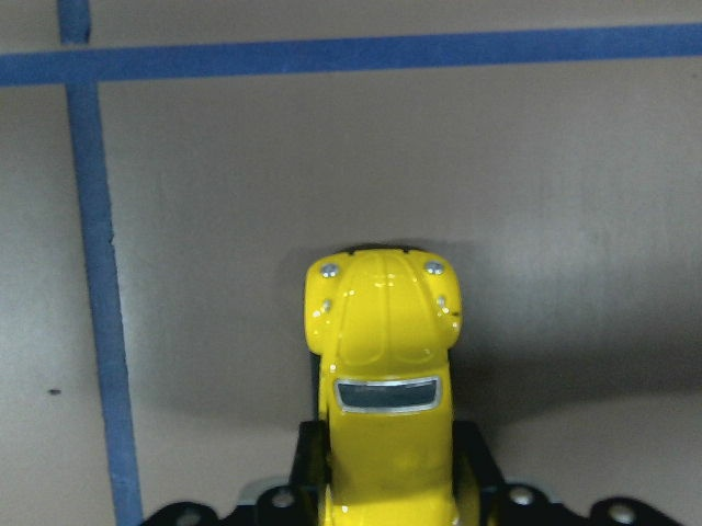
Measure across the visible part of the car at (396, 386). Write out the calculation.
Real size ≈ 3.7 cm
Edge pixels: (319, 386), (450, 386)
Size in pixels = 450 - 319 = 131 px
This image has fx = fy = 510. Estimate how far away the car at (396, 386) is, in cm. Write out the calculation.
Depth = focal length · real size / size in pixels = 510 · 3.7 / 131 = 14.4 cm
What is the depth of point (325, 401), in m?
0.15
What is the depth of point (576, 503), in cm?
18.6
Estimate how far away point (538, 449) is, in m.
0.18
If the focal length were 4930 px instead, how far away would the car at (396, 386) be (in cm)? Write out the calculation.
Depth = focal length · real size / size in pixels = 4930 · 3.7 / 131 = 139.2 cm
